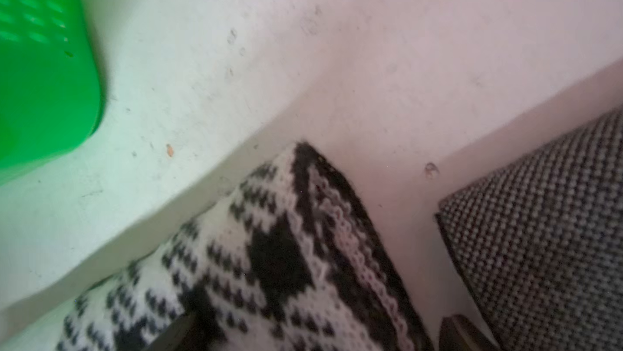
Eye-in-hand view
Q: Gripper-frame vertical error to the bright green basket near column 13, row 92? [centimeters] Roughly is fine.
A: 6 centimeters up
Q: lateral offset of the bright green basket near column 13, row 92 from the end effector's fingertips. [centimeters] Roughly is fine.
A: 13 centimeters to the left
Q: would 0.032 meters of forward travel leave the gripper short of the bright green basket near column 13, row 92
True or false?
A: true
